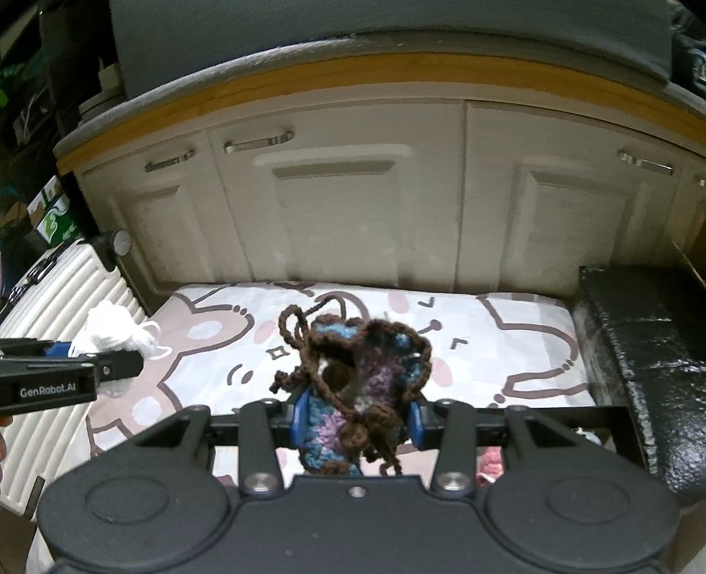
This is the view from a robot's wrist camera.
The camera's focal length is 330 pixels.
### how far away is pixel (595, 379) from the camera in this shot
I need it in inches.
13.3 in

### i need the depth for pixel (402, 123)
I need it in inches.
13.8 in

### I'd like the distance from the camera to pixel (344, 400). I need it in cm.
11.8 cm

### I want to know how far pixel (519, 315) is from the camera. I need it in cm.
45.0 cm

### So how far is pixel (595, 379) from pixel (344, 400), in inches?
15.0 in

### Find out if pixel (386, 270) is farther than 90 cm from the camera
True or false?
false

